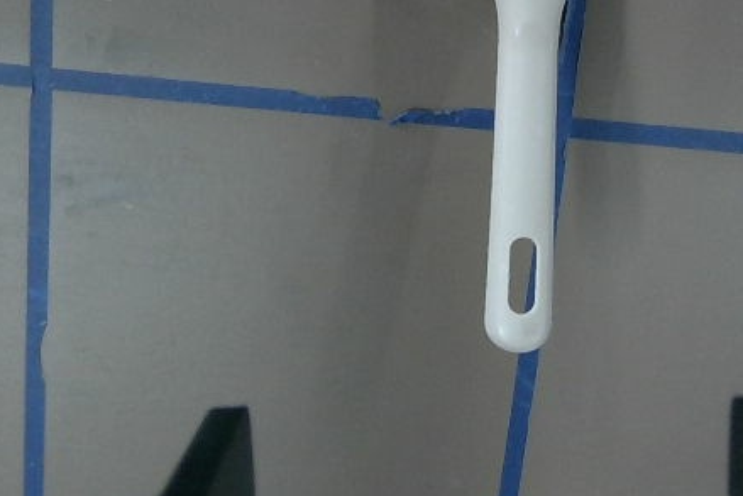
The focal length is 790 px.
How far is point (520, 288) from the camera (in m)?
0.294
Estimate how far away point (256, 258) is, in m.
0.373
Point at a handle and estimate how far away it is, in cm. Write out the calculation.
Location: (522, 171)
Endpoints: (516, 351), (527, 23)
Apparent size = √((527 - 516)² + (351 - 23)²) = 328 px
Physical size ≈ 12.1 cm
Depth = focal length × physical size / apparent size = 790 × 12.1 / 328 = 29.1 cm
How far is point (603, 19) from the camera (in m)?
0.354
